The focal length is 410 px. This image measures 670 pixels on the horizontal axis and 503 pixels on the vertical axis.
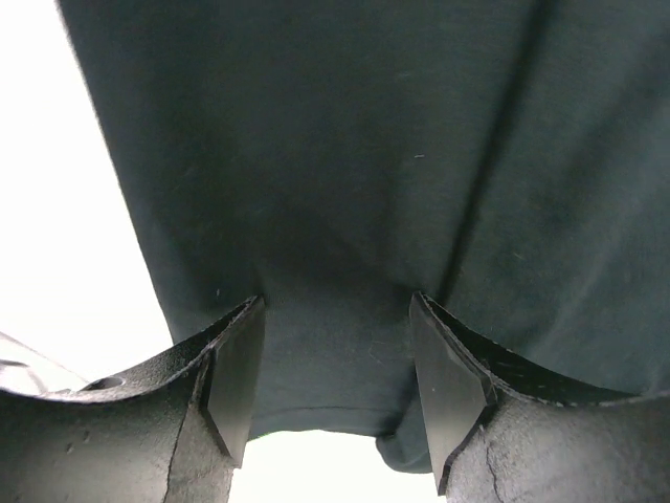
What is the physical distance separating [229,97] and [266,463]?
0.746 feet

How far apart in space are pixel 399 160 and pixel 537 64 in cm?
4.3

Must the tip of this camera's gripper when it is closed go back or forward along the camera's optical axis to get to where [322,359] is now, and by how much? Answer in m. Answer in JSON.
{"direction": "forward", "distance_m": 0.025}

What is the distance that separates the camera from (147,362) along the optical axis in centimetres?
8.7

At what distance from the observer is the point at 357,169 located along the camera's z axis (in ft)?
0.400

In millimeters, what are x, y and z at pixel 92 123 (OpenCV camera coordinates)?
(-71, -37, 116)

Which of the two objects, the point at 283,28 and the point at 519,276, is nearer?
the point at 283,28

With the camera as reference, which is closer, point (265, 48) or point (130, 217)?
point (265, 48)

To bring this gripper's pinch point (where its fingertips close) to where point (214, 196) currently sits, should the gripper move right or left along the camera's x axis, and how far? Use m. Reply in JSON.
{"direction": "left", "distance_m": 0.038}

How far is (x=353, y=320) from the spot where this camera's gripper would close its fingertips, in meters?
0.014

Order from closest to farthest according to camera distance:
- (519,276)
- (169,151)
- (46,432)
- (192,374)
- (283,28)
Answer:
(46,432) → (192,374) → (283,28) → (169,151) → (519,276)

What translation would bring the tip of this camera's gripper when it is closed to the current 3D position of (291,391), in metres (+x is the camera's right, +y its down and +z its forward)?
(-0.021, 0.046, 0.041)

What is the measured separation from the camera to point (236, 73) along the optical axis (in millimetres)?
107

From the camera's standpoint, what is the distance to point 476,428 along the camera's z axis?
0.078 m

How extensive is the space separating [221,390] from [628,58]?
129 mm

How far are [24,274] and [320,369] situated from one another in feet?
0.408

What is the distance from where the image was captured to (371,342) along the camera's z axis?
0.167m

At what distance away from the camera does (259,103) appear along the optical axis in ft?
0.366

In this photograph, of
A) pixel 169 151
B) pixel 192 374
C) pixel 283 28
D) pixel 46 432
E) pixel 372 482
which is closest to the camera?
pixel 46 432

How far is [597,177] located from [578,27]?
0.044m

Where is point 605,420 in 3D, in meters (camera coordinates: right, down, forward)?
(0.029, 0.018, 0.044)

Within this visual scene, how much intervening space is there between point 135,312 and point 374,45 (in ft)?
0.453

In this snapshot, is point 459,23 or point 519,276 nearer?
point 459,23

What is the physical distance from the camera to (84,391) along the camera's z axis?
0.070m

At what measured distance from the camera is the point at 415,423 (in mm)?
201

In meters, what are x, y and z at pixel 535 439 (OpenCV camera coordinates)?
(0.026, 0.025, 0.055)

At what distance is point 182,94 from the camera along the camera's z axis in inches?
4.32
